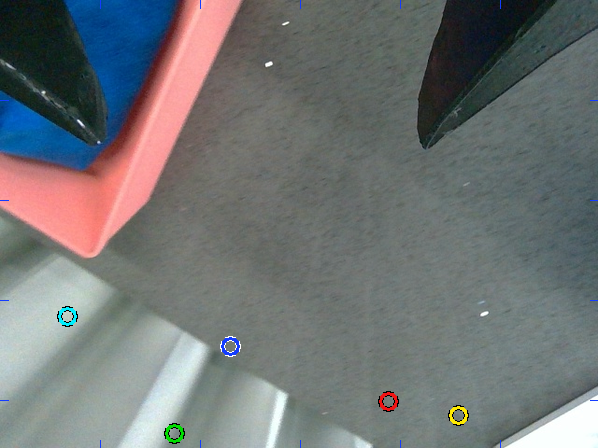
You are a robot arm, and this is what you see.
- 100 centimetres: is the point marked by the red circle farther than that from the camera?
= no
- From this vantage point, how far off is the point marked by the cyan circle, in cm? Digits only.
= 45.5
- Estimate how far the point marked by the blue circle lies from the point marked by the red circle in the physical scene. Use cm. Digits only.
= 23.7
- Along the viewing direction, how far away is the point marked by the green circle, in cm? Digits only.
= 44.4
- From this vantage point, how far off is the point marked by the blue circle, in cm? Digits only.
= 52.7
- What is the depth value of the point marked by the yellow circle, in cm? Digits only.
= 51.6
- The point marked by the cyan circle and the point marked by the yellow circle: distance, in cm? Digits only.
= 53.5
